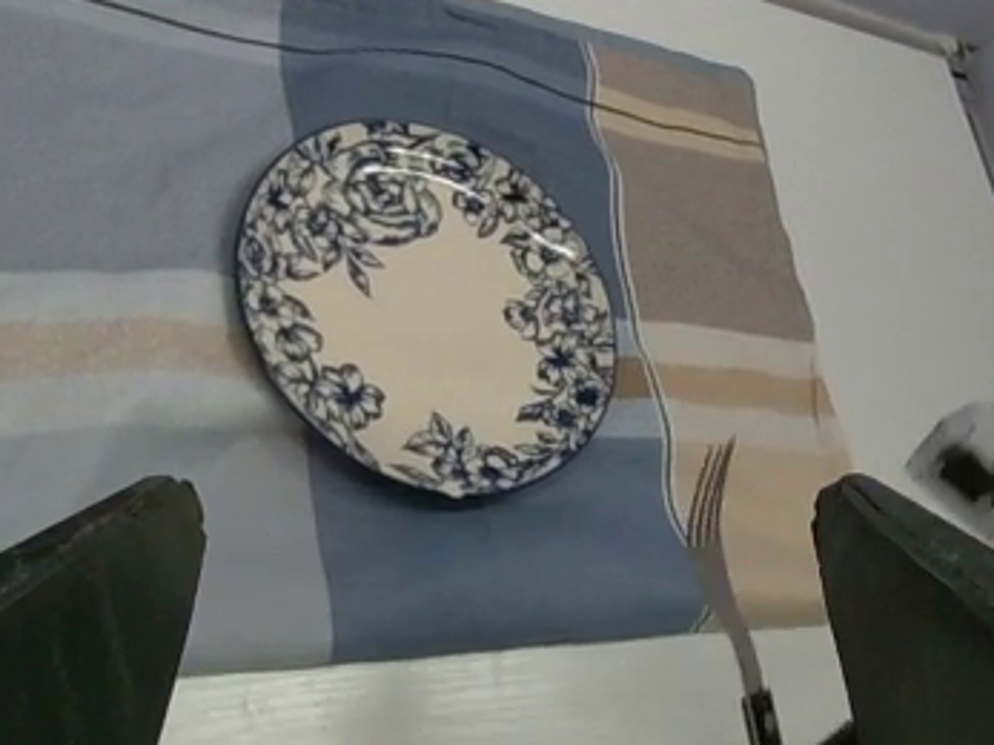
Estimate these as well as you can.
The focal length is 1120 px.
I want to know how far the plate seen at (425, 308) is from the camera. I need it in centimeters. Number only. 59.1
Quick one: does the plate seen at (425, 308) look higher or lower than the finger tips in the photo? higher
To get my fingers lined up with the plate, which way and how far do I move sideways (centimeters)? left by 6.0
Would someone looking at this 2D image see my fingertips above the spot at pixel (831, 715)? yes
